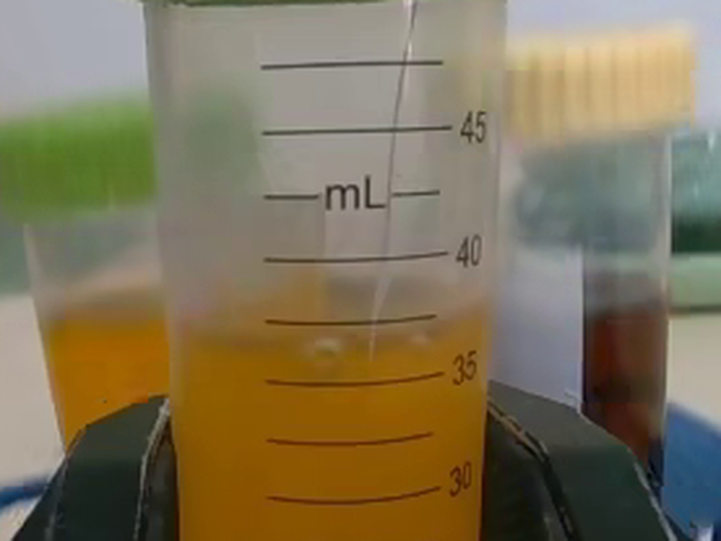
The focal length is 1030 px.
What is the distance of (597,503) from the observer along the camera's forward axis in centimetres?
7.5

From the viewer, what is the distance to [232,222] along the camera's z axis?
0.259ft

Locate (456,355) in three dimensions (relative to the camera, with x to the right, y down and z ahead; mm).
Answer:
(7, 7, 82)

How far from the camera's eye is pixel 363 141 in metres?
0.076

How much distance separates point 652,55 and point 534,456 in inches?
4.04

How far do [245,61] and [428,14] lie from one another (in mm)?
13

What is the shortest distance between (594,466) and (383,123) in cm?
3.0

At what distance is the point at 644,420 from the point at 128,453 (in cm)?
11.7

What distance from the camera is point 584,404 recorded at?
176 millimetres

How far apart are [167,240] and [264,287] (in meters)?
0.011

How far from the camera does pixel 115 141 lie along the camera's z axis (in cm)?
13.6

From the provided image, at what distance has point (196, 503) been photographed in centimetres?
8.5

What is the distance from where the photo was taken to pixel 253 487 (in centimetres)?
8.1

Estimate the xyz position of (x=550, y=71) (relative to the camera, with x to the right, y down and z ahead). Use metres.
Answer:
(0.028, -0.030, 0.163)

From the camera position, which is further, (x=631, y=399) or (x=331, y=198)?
(x=631, y=399)

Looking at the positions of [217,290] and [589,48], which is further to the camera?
[589,48]

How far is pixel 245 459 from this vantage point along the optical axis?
81 mm

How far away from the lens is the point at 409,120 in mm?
77

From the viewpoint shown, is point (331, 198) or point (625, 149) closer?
point (331, 198)

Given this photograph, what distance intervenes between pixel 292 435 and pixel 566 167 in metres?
0.099

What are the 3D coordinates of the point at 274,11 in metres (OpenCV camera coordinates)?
(-0.006, -0.018, 0.075)
